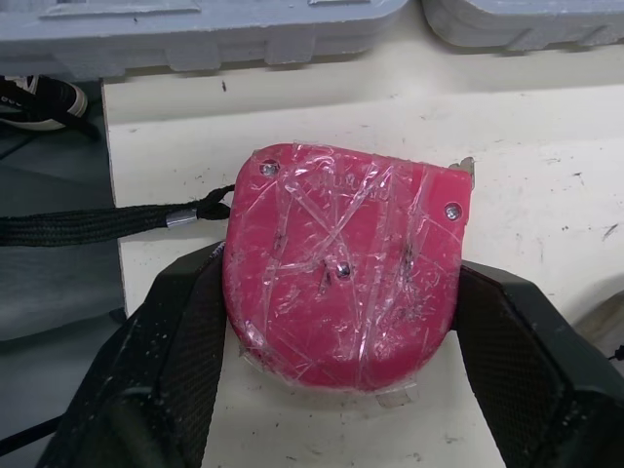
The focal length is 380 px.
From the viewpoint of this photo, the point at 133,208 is 102 mm away.
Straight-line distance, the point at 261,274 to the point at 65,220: 58 mm.
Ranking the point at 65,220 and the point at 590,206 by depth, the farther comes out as the point at 590,206.
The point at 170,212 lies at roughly 101 mm from the camera.
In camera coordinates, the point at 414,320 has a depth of 86 mm.
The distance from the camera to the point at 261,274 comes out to 85 mm.
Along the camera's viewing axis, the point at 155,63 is 99 mm out.
